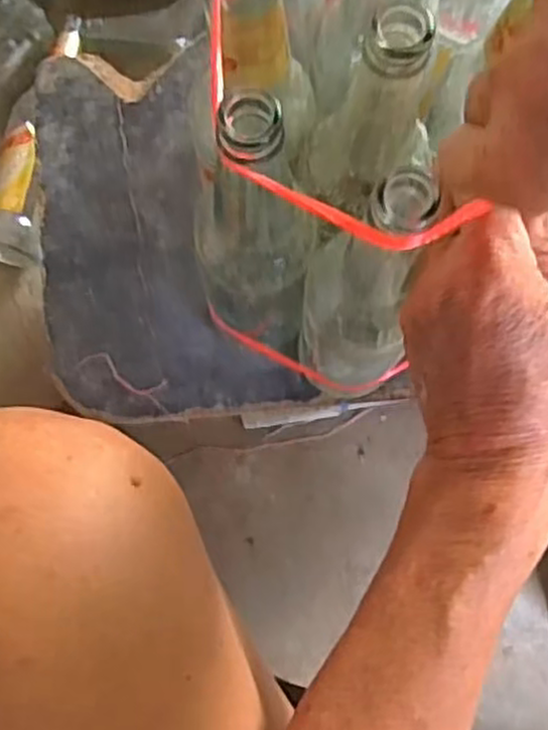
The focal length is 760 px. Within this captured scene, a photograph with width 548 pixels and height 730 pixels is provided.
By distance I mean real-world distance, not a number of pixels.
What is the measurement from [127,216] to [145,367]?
11.8 cm

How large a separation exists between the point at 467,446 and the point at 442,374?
0.033 m

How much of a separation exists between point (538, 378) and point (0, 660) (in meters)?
0.224

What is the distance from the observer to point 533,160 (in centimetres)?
21.8

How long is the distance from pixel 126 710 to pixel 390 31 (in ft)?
0.917

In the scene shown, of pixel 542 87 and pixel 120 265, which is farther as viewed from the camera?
pixel 120 265

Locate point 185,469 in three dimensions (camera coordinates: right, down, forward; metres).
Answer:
(-0.092, 0.111, 0.789)

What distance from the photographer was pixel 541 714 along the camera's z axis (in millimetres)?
729

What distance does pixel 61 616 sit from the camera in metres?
0.230

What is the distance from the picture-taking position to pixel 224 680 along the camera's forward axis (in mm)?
270

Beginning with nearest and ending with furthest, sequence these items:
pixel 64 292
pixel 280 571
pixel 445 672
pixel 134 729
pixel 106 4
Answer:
pixel 134 729, pixel 445 672, pixel 64 292, pixel 280 571, pixel 106 4

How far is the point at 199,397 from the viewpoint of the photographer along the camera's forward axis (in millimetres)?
553

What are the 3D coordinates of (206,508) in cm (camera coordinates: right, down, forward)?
(-7.1, 15.1, 78.5)

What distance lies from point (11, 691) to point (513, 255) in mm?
242

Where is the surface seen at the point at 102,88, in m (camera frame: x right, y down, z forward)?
(-0.135, -0.215, 0.608)

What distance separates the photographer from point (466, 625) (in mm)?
279

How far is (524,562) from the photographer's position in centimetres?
29.6

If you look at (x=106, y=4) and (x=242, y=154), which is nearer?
(x=242, y=154)

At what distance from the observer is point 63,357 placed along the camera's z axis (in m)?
0.561

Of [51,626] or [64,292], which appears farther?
[64,292]

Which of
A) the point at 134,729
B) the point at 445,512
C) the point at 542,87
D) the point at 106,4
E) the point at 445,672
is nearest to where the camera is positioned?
the point at 542,87

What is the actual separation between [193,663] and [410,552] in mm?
100

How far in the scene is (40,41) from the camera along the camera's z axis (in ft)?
2.816
